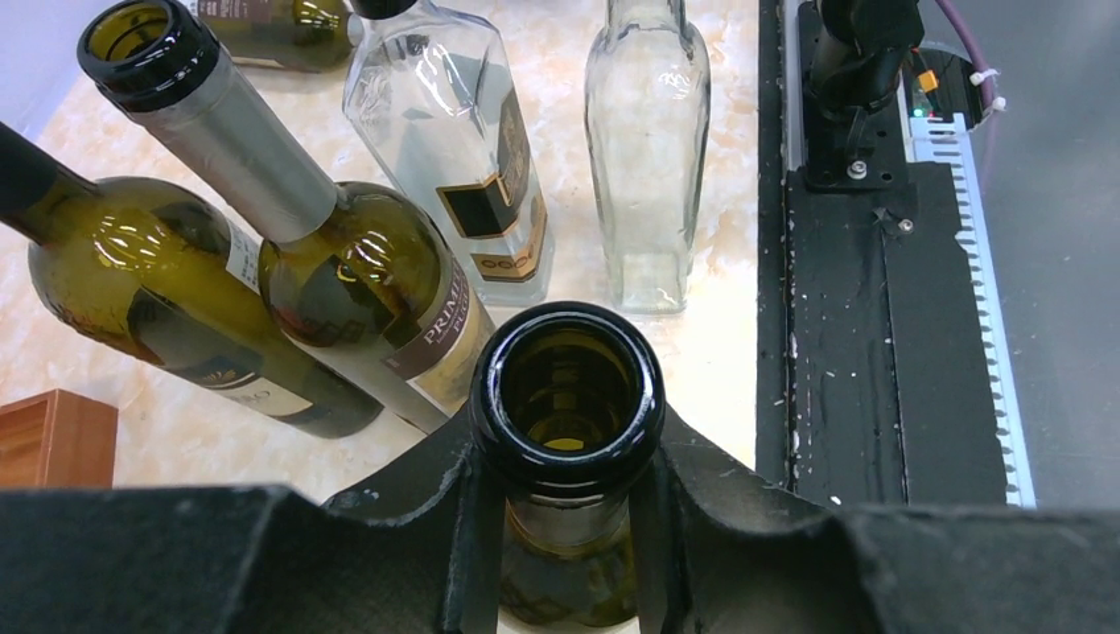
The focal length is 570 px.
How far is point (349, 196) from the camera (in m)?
0.20
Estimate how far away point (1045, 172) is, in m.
0.40
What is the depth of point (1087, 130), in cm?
41.2
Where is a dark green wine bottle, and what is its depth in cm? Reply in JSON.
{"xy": [565, 403], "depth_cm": 11.4}
